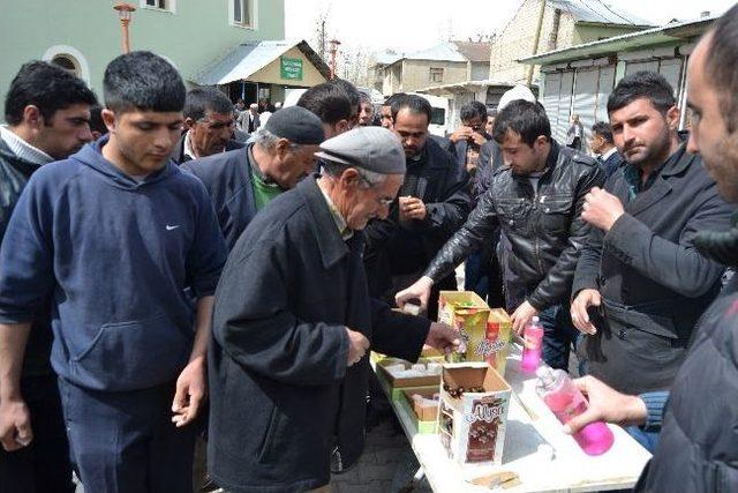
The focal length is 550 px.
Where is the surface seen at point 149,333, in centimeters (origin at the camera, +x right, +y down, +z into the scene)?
(-74, 29, 183)

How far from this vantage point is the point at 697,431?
940 mm

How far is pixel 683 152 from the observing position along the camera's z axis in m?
2.16

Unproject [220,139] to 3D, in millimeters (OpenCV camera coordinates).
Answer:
(-1043, -755, 3854)

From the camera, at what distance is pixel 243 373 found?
1.73m

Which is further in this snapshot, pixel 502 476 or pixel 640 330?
pixel 640 330

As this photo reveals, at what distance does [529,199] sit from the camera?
296cm

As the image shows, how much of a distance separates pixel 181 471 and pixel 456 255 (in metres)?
1.84

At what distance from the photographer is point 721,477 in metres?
0.90

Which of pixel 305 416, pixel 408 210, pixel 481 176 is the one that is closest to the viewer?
pixel 305 416

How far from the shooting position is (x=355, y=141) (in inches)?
66.4

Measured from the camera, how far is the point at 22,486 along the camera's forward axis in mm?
2088

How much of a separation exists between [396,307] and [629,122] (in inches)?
60.5

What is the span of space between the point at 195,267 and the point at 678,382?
1605mm

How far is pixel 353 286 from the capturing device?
6.11 ft

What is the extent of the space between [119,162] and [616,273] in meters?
2.01

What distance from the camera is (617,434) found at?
6.50ft

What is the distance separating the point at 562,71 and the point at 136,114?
18.3 metres

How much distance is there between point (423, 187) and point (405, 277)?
59cm

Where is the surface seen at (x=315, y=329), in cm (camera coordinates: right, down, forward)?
(-16, 26, 168)

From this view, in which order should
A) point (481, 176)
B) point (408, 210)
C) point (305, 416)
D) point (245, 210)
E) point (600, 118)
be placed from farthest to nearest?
point (600, 118)
point (481, 176)
point (408, 210)
point (245, 210)
point (305, 416)

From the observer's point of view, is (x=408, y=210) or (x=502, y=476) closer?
(x=502, y=476)

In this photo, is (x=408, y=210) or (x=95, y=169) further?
(x=408, y=210)
